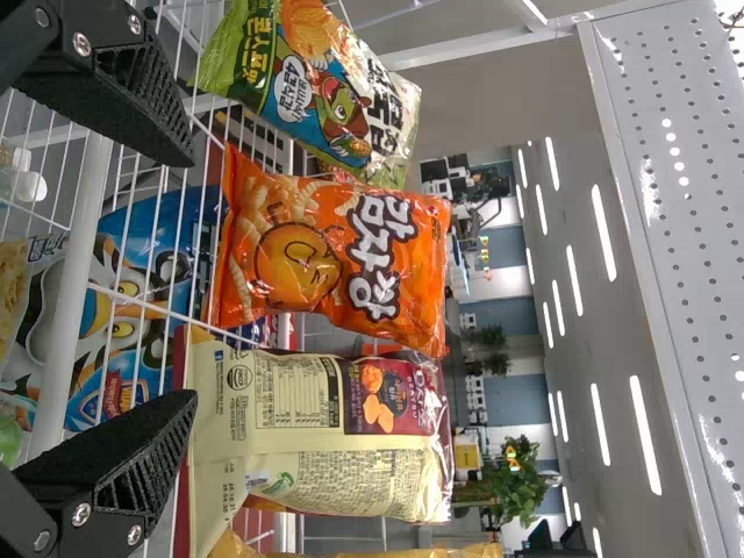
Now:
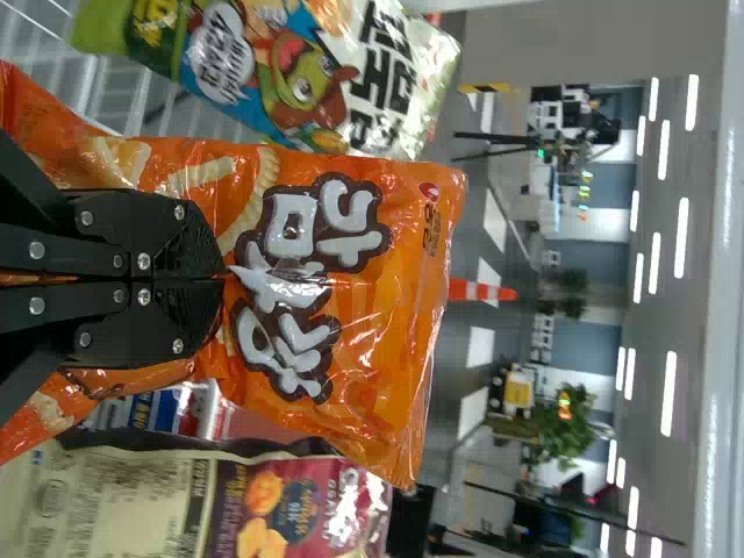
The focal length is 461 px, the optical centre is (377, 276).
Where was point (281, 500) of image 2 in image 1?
[383, 383]
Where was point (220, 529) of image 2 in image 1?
[351, 400]
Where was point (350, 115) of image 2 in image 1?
[370, 129]
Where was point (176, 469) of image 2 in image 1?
[311, 361]
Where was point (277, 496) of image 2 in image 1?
[380, 381]
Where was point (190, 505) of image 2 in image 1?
[329, 382]
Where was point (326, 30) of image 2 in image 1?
[350, 74]
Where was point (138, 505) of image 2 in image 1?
[297, 380]
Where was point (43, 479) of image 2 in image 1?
[229, 366]
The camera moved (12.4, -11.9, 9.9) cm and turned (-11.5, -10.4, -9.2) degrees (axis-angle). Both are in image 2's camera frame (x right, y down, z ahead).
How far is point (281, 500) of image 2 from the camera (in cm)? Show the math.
Same point in image 1: (383, 383)
Lens distortion: small
Without the rotation = (383, 383) rotated by (11.5, 10.4, 9.2) degrees = (457, 296)
Shift in y = 296 − 500 = -204 px
Pixels from centre = 296 − 276 = 20 px
Depth = (focal length × move down − pixels from centre × move ahead) ÷ shift = (461 × (-11.9) − 20 × 9.9) ÷ (-204) = (-5485.9 − 198) ÷ (-204) = -5683.9 ÷ (-204) = 27.9 cm
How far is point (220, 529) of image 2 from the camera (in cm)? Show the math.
Same point in image 1: (351, 400)
Lens distortion: small
Without the rotation = (351, 400) rotated by (11.5, 10.4, 9.2) degrees = (423, 306)
Shift in y = 306 − 529 = -223 px
Pixels from centre = 306 − 276 = 30 px
Depth = (focal length × move down − pixels from centre × move ahead) ÷ shift = (461 × (-11.9) − 30 × 9.9) ÷ (-223) = (-5485.9 − 297) ÷ (-223) = -5782.9 ÷ (-223) = 25.9 cm
